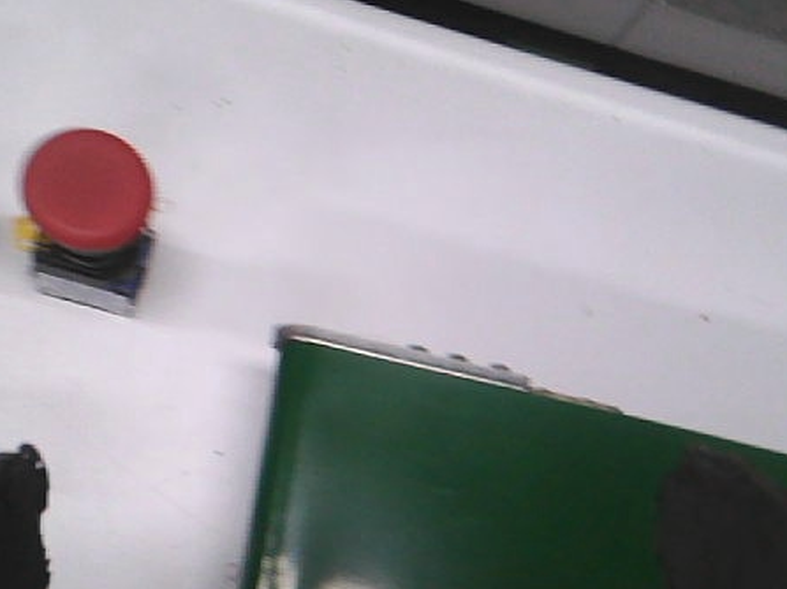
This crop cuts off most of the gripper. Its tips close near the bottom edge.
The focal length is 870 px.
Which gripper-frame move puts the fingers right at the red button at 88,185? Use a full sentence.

Measured from the fingertips in the gripper frame, the red button at 88,185 lies 0.078 m left, 0.018 m up and 0.157 m forward.

